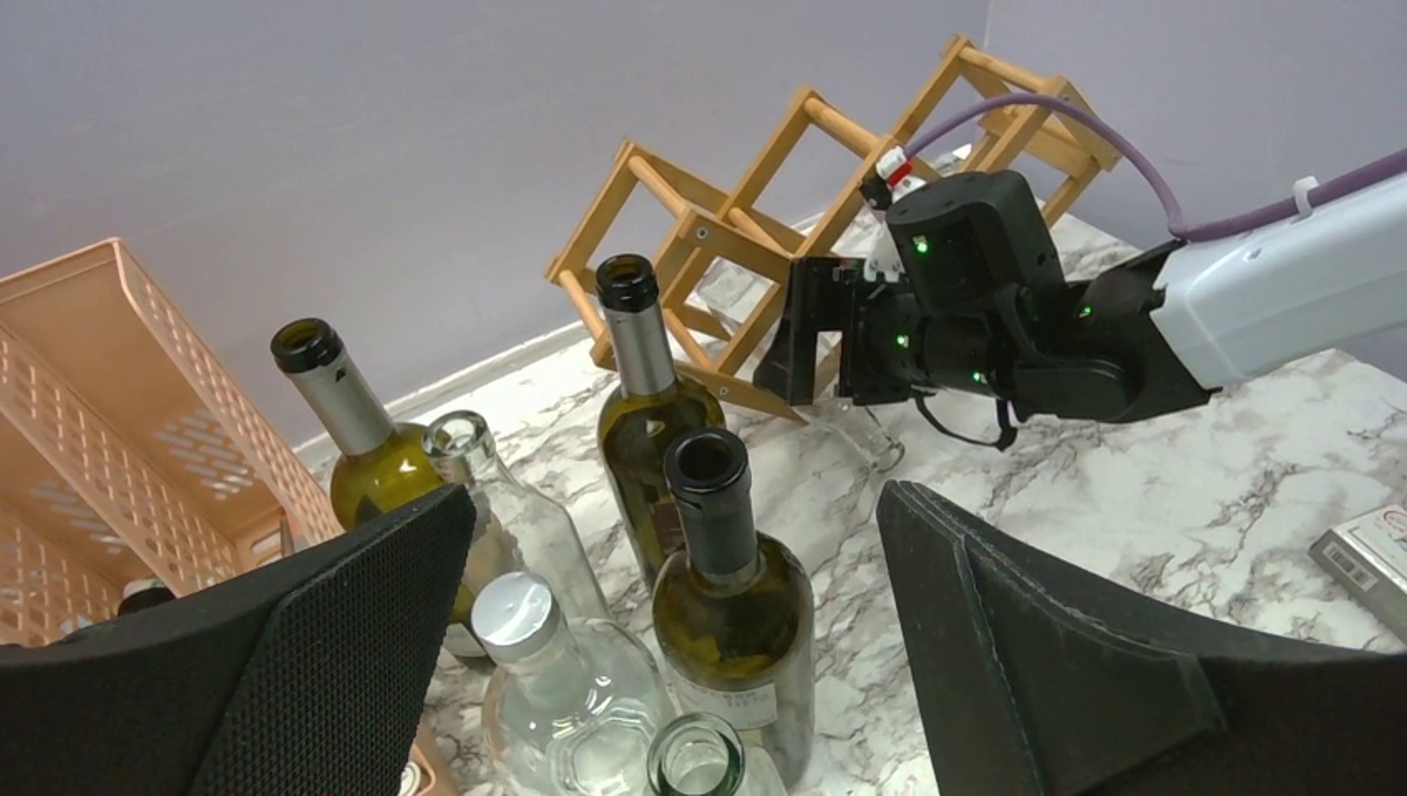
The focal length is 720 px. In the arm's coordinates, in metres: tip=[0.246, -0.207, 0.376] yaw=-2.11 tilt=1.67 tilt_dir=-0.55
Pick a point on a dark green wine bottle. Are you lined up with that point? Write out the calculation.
Dark green wine bottle: at (735, 612)
Spot straight below the gripper: (719, 708)
Gap right in the picture ≈ 0.004 m
Gap up in the picture ≈ 0.060 m
Picture right, in the arm's axes = (cos(yaw), sin(yaw)) = (cos(-2.11), sin(-2.11)) = (-0.513, -0.858)
Picture up, in the arm's axes = (-sin(yaw), cos(yaw)) = (0.858, -0.513)
Move = gap right · picture right + gap up · picture up = 0.004 · (-0.513, -0.858) + 0.060 · (0.858, -0.513) = (0.049, -0.034) m
New position = tip + move = (0.246, -0.207) + (0.049, -0.034) = (0.295, -0.241) m
Length of the move = √(0.049² + (-0.034)²) = 0.060 m
Lined up (within 0.02 m)? 0.060 ≥ 0.02, so no
